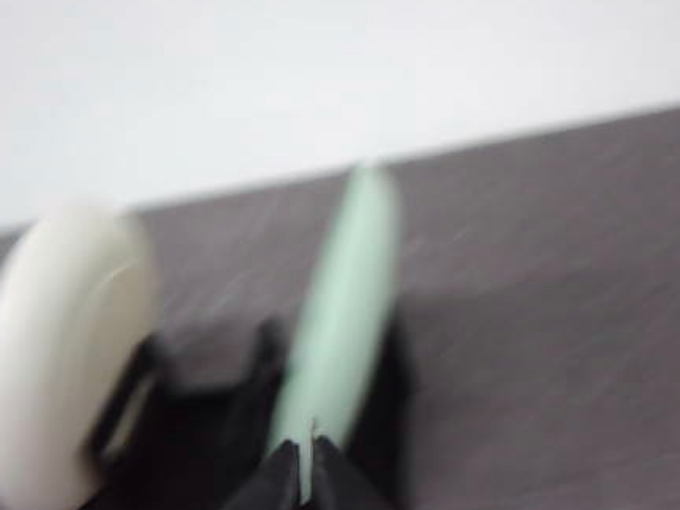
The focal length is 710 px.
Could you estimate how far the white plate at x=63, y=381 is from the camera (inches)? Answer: I'd estimate 14.3 inches.
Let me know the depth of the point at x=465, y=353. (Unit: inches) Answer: That's 18.9 inches.
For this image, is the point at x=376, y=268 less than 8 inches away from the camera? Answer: no
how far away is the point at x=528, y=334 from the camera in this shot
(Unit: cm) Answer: Approximately 48.2 centimeters.
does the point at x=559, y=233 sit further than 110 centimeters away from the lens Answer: no
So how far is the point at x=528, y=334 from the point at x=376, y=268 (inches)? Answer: It's about 8.2 inches.
